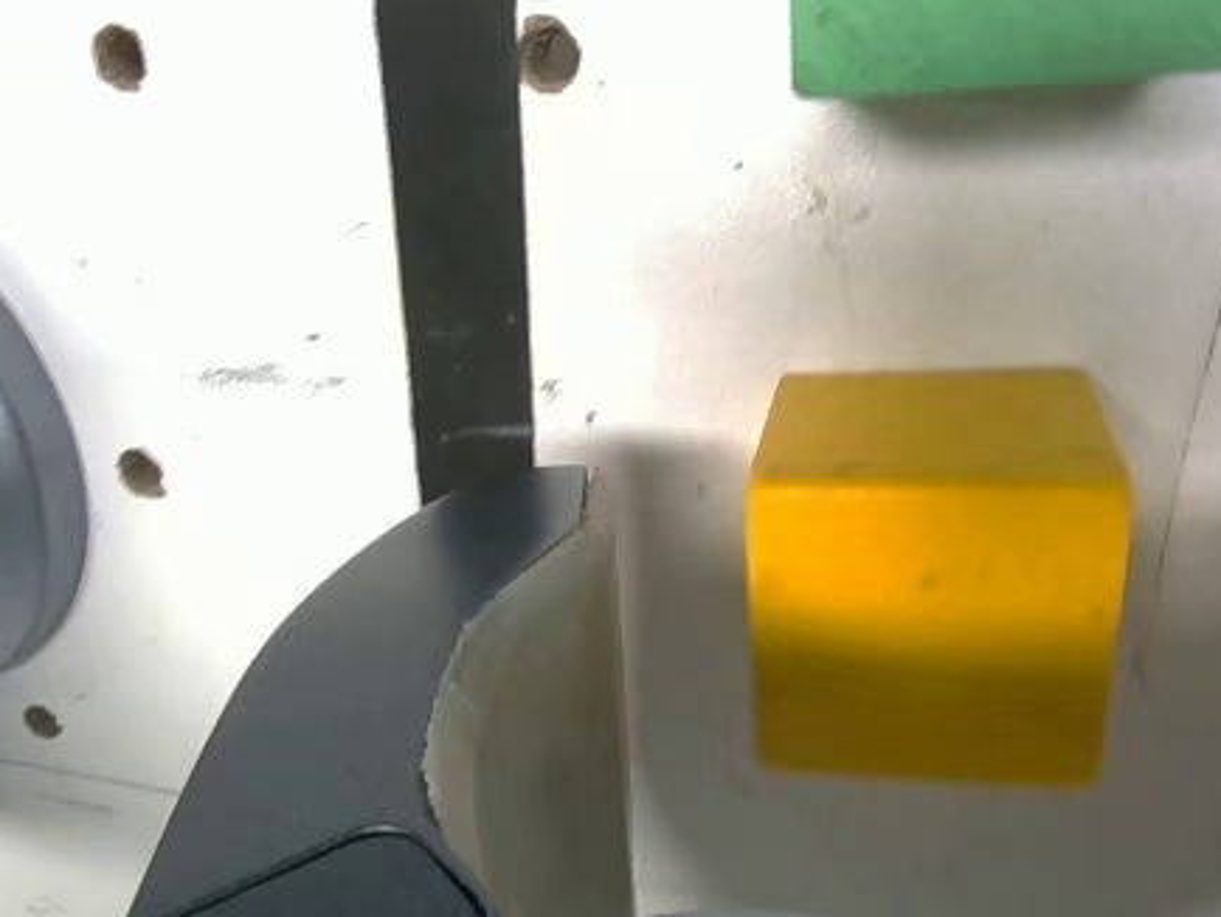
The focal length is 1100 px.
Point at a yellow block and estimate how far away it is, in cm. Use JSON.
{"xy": [935, 516], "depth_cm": 11.8}
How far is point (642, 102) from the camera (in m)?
0.143
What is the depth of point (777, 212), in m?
0.145
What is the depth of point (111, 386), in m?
0.184
